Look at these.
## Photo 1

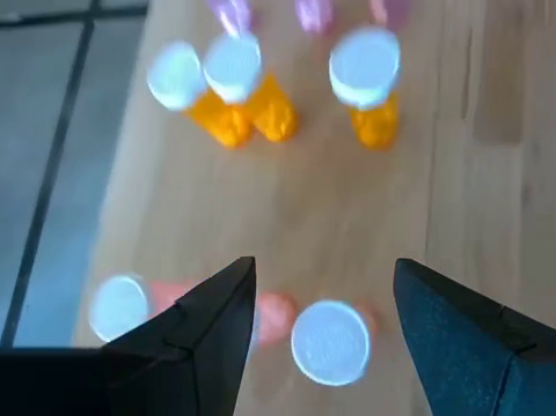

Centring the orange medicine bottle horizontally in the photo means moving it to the right.
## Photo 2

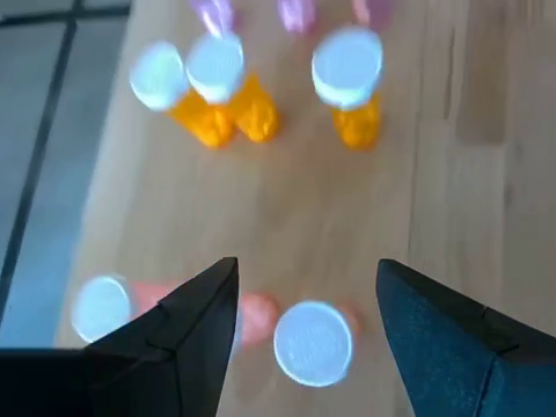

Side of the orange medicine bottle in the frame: left.
